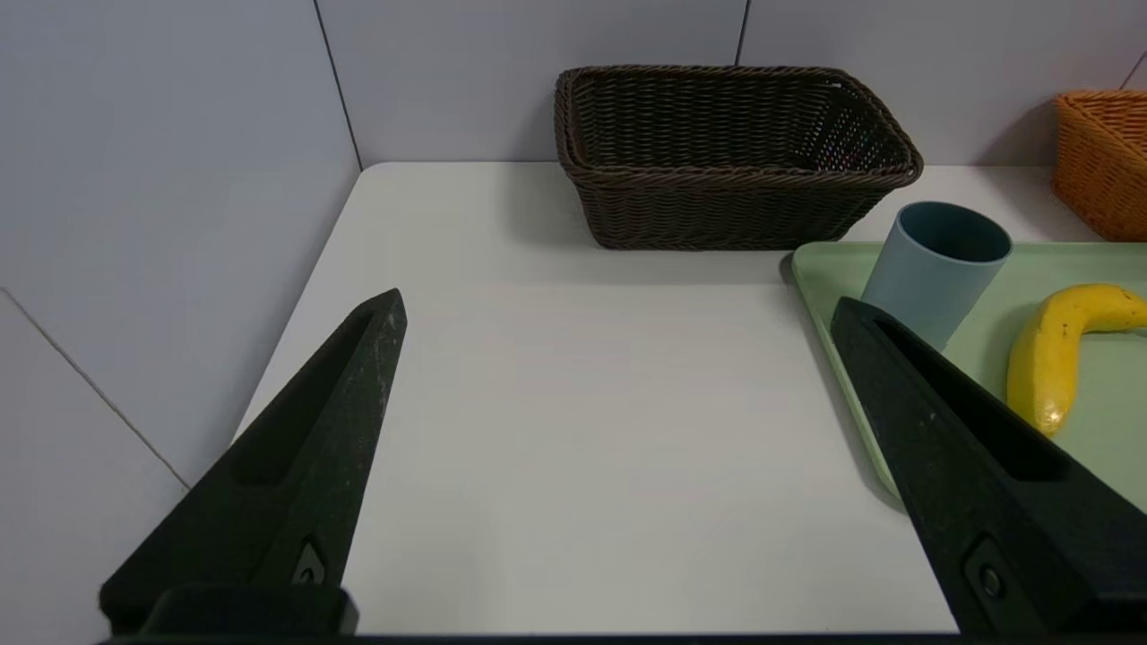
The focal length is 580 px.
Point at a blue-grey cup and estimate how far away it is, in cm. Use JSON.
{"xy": [934, 294], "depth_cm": 38.1}
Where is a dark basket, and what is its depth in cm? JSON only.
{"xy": [683, 171], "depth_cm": 44.8}
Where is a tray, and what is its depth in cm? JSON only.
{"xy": [1100, 437], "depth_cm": 39.0}
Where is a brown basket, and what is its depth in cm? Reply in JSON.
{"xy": [1100, 168], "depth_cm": 54.5}
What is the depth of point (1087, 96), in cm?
58.4
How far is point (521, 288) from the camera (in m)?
0.503
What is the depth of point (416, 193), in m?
0.610
